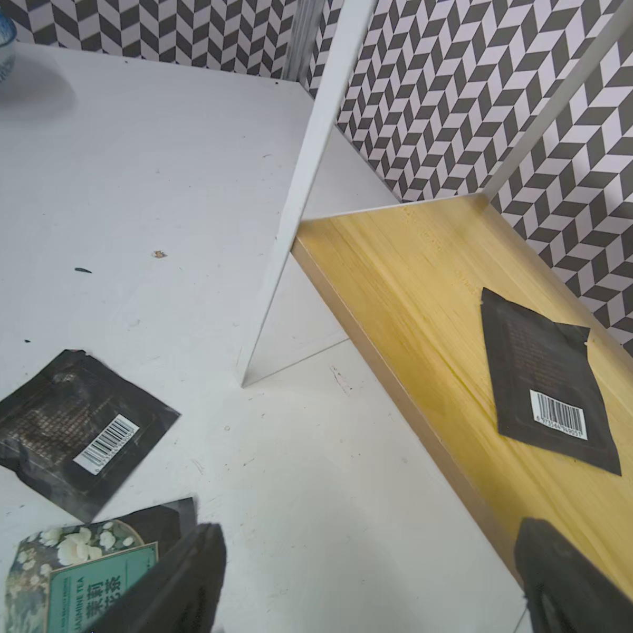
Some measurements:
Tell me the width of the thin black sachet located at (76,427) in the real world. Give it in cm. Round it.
9 cm or so.
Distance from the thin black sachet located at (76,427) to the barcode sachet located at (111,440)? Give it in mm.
Somewhere around 23 mm.
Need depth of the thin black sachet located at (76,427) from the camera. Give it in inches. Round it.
9 in, roughly.
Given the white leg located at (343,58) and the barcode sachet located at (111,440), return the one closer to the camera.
Closer: the white leg
